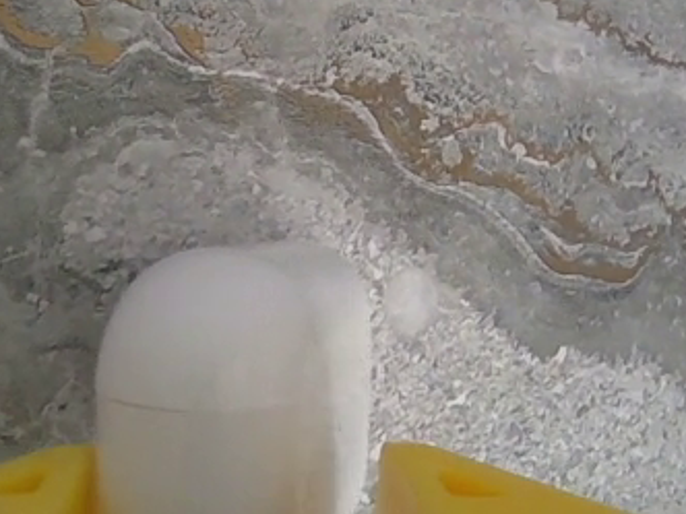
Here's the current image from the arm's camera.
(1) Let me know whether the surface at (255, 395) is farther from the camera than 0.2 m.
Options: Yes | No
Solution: No
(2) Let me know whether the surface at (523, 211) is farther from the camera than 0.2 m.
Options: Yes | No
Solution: No
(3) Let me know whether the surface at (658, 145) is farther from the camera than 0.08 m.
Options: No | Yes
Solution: Yes
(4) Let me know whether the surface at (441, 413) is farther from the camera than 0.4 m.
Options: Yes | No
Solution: No
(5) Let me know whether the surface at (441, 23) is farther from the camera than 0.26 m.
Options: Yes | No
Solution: No
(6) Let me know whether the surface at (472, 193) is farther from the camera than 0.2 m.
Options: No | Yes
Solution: No
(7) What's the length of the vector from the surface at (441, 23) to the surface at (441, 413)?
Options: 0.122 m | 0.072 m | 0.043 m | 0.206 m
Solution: 0.072 m
